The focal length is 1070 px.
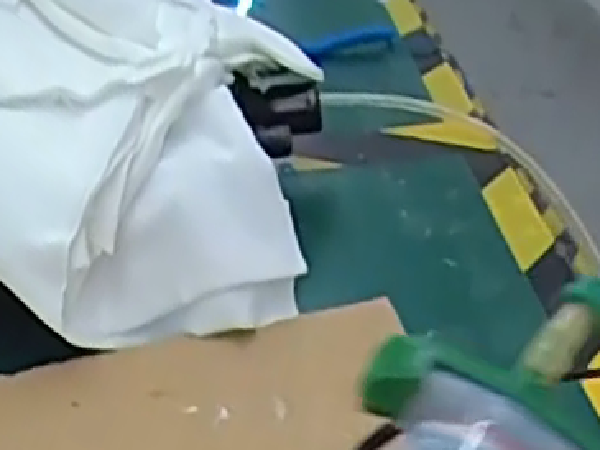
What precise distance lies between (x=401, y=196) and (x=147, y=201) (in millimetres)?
160

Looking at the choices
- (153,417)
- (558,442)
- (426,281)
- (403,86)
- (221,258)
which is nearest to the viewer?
(558,442)

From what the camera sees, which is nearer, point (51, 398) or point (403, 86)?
point (51, 398)

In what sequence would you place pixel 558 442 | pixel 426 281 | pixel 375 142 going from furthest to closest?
pixel 375 142 → pixel 426 281 → pixel 558 442

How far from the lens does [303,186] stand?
56.2 centimetres

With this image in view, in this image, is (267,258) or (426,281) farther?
(426,281)

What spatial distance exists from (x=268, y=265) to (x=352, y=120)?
199mm

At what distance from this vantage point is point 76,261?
399 mm

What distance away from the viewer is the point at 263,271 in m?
0.43

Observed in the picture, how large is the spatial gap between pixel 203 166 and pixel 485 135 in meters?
0.20

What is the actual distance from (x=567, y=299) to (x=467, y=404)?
37 millimetres

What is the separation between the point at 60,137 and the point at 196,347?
0.10m

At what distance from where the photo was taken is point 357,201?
1.787ft

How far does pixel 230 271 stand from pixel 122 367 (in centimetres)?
5.6

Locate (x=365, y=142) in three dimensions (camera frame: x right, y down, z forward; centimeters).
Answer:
(3.8, -4.7, 61.0)

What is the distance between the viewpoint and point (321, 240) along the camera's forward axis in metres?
0.52

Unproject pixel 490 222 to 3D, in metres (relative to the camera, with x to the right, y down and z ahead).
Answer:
(0.092, -0.001, 0.512)

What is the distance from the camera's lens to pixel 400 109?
1.950 ft

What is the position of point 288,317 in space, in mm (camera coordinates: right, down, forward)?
(-5, 38, 434)

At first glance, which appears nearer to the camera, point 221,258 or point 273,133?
point 221,258

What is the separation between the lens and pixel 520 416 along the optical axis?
174 mm

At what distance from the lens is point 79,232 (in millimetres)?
397

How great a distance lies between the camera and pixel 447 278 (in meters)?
0.47
